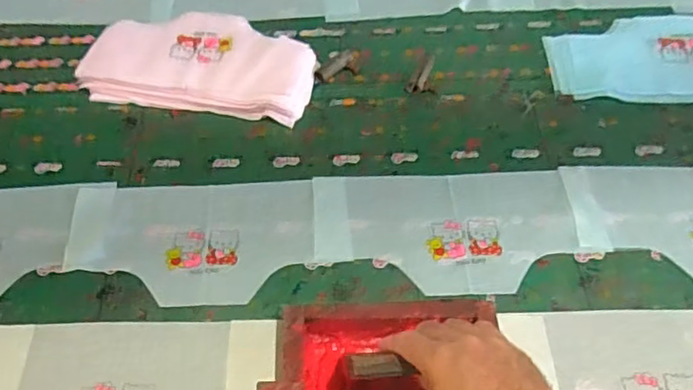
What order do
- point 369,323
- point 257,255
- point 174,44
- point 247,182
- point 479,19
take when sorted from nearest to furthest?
point 369,323, point 257,255, point 247,182, point 174,44, point 479,19

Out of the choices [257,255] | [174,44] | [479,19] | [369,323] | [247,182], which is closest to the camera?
[369,323]

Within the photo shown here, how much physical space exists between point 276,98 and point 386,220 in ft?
0.778

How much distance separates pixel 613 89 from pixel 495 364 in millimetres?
552

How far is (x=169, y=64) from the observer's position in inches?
31.76

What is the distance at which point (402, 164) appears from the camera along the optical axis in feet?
2.456

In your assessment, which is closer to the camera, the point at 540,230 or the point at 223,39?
the point at 540,230

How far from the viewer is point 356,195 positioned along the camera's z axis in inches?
27.74

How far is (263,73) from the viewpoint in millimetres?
808

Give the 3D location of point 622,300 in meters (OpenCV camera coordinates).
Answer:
(0.292, 0.114, 0.629)

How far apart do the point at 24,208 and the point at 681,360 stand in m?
0.756

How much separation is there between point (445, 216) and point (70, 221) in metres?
0.455

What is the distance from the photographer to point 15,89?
2.709ft

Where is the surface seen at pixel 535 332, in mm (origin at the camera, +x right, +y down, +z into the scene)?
(194, 144, 600)

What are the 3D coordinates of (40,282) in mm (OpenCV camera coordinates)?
(-351, 100, 623)

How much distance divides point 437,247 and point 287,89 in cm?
30.4

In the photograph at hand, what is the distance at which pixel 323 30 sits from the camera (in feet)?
3.001

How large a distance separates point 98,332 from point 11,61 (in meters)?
0.512

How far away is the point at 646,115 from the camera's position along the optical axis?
0.816 metres

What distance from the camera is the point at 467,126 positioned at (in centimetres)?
79.0

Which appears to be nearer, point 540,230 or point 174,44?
point 540,230

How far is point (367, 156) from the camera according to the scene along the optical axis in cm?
75.5

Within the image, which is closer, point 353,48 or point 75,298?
point 75,298
